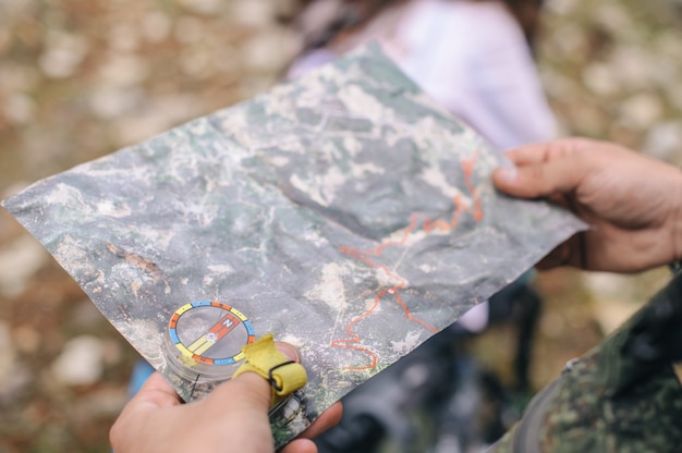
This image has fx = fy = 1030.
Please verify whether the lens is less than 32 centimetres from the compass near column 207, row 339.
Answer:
No
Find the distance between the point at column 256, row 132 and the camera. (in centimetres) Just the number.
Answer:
71.8
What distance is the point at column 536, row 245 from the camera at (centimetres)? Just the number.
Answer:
70.6
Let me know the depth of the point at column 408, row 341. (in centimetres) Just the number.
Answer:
62.6
